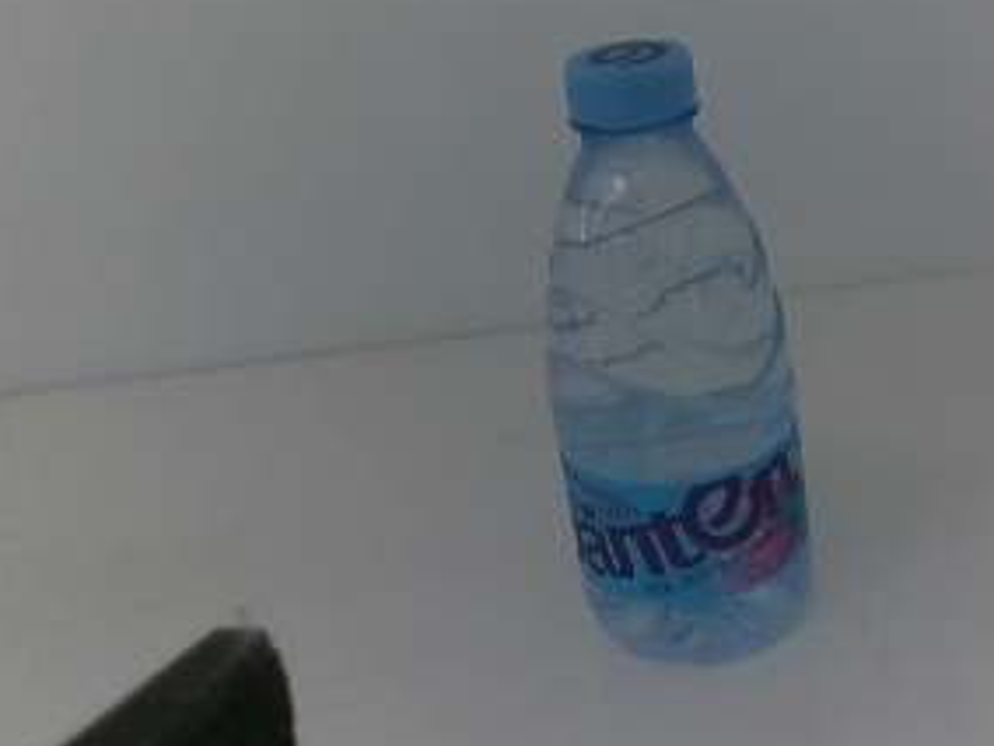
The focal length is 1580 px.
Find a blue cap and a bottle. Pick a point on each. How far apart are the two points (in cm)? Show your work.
Blue cap: pixel (635, 96), depth ≈ 37.6 cm
Bottle: pixel (673, 373), depth ≈ 39.6 cm
Difference across the image ≈ 6.7 cm
Depth difference = 39.6 - 37.6 = 2.0 cm
Straight-line distance = √(difference across the image² + depth difference²) = √(6.7² + 2.0²) = 7.0 cm
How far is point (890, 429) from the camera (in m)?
0.547
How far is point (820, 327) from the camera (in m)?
0.626
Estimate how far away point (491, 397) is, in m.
0.604
